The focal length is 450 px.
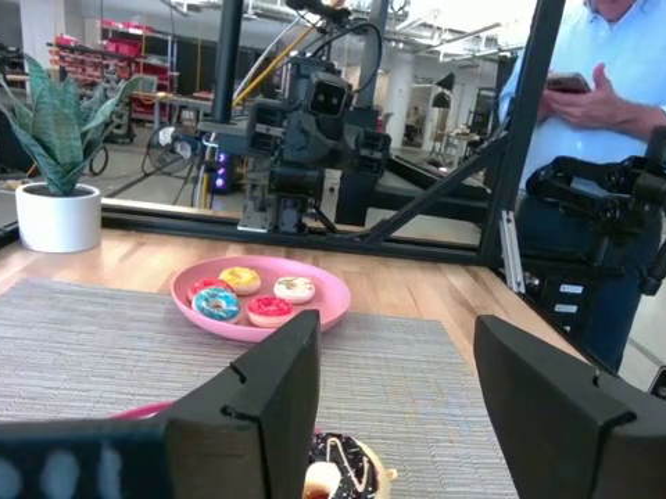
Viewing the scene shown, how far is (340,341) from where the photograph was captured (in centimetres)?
50.2

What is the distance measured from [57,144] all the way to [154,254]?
185 millimetres

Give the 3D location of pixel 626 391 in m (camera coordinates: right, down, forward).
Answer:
(0.043, 0.021, 0.063)

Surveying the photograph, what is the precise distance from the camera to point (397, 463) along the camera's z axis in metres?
0.340

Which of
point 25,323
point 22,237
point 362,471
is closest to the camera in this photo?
point 362,471

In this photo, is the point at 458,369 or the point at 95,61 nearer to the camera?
the point at 458,369

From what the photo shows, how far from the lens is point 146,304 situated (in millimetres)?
524

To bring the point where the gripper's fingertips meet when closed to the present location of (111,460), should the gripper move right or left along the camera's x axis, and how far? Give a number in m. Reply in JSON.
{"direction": "left", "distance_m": 0.035}

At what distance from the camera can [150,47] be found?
3.924 meters

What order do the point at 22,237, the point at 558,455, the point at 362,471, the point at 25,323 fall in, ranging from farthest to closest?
the point at 22,237 > the point at 25,323 > the point at 362,471 > the point at 558,455

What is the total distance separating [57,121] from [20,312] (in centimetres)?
26.0

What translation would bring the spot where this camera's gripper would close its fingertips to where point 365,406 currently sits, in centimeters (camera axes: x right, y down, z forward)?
(1.2, 12.2, 29.3)

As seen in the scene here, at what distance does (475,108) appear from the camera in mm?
3799

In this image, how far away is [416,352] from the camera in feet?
1.642

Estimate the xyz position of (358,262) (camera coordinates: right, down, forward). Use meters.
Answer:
(0.043, 0.022, 0.737)

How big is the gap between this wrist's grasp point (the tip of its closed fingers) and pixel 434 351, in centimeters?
42.4

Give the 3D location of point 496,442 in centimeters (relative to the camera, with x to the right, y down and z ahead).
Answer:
(14.0, 16.6, 37.4)

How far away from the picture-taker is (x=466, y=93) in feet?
12.441

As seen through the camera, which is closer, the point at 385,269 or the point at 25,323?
the point at 25,323

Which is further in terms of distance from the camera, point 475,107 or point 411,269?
point 475,107

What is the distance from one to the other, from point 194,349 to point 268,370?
0.401 meters

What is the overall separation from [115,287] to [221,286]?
0.423 ft

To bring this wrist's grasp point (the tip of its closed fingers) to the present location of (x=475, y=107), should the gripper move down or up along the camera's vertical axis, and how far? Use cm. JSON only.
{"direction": "up", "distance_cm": 124.3}

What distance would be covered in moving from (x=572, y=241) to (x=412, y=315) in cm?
50.6

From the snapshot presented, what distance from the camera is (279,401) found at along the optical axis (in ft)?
0.242

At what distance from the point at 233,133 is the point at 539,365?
0.649m

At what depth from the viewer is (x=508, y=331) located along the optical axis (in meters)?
0.089
